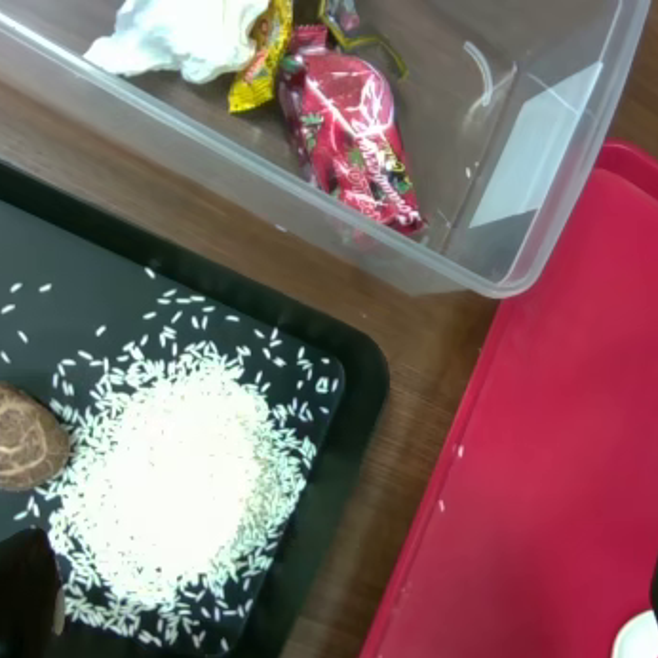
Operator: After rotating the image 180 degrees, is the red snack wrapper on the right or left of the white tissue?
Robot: Left.
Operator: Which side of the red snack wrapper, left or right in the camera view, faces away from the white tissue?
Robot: Right.
